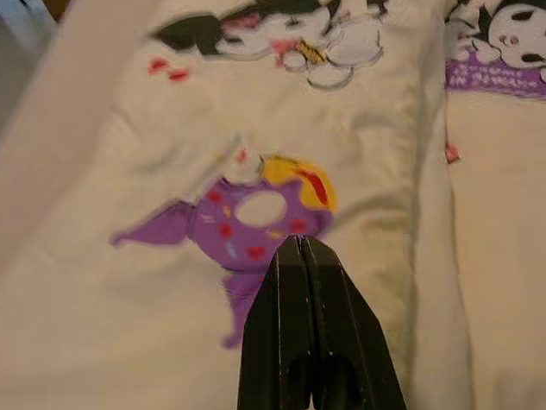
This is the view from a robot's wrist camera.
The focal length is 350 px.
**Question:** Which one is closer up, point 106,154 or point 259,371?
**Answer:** point 259,371

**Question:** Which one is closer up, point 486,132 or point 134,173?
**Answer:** point 134,173

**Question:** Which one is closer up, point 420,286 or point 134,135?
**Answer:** point 420,286

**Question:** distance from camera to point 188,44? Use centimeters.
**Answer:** ~38 centimetres

